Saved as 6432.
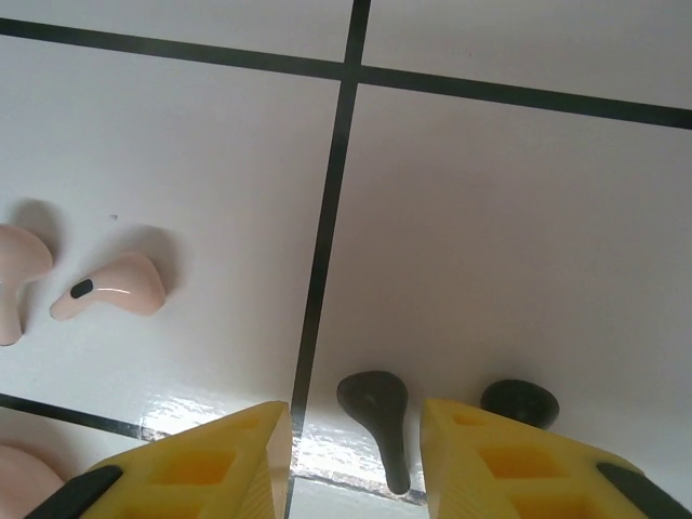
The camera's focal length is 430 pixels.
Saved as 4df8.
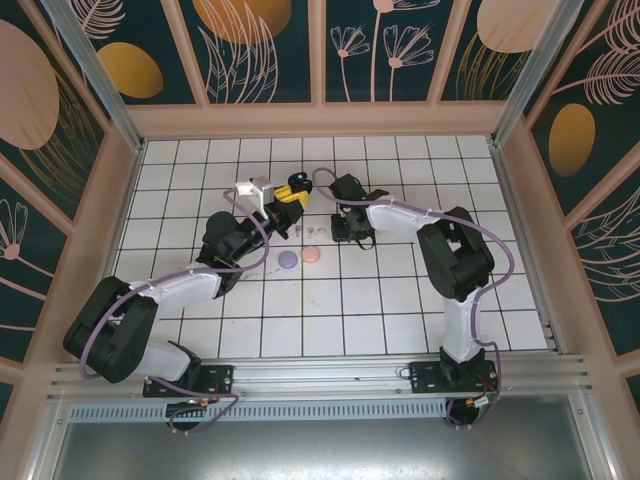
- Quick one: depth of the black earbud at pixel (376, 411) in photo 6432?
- 98 mm.
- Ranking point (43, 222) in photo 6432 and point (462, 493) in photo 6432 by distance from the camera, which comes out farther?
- Point (43, 222) in photo 6432.
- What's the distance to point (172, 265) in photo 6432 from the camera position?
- 109 mm.
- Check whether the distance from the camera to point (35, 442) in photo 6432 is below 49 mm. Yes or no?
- No.
